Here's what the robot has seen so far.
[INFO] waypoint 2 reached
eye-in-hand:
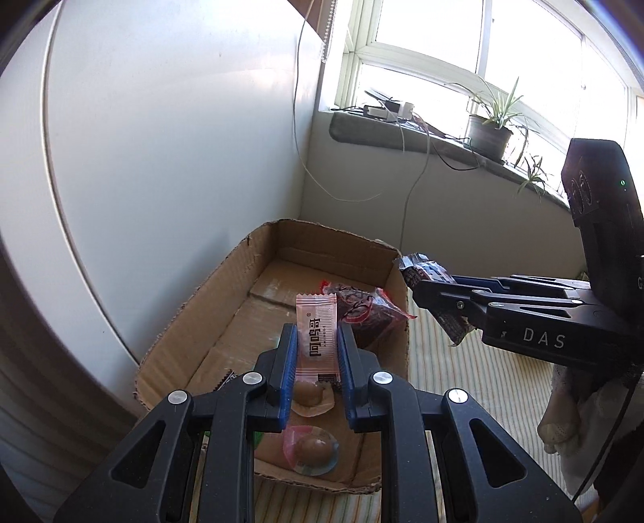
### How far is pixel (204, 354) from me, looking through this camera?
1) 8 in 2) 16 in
1) 8 in

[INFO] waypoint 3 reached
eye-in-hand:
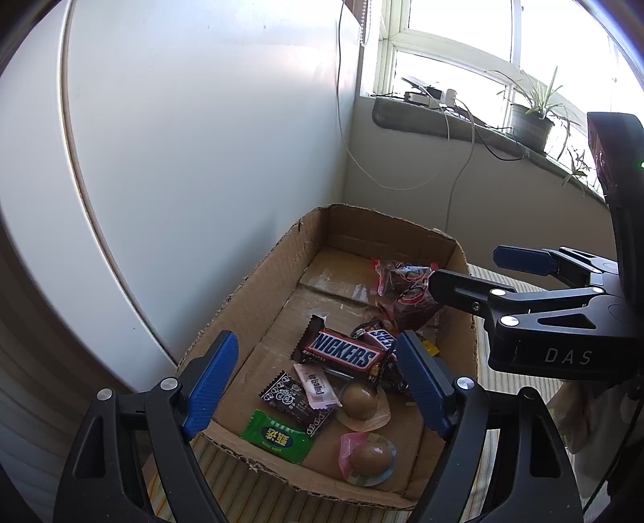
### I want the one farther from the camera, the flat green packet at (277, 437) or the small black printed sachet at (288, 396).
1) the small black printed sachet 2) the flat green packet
1) the small black printed sachet

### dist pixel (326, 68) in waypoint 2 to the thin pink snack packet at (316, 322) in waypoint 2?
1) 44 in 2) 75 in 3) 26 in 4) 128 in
3) 26 in

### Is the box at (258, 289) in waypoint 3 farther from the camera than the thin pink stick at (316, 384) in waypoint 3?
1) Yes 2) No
1) Yes

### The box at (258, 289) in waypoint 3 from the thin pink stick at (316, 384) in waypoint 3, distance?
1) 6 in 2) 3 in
2) 3 in

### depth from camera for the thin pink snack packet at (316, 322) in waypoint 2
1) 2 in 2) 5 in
2) 5 in

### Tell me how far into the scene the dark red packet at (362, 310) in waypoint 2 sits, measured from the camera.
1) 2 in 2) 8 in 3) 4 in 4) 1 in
2) 8 in

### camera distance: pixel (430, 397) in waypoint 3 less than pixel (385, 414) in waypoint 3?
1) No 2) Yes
2) Yes

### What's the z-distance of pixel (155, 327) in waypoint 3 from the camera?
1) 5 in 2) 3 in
1) 5 in

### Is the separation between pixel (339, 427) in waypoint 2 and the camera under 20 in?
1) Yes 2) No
1) Yes

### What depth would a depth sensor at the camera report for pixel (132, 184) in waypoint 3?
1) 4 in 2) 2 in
1) 4 in

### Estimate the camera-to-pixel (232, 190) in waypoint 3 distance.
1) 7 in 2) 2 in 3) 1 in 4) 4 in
1) 7 in

